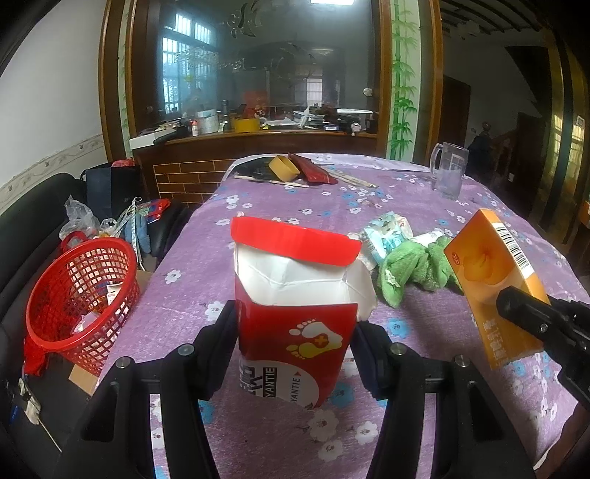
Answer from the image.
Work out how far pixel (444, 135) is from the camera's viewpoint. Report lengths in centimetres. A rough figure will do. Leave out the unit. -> 328
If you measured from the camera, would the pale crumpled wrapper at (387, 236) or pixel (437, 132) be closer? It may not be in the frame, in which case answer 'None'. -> pale crumpled wrapper at (387, 236)
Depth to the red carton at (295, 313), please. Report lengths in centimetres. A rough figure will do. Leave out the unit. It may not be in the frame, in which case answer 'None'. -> 8
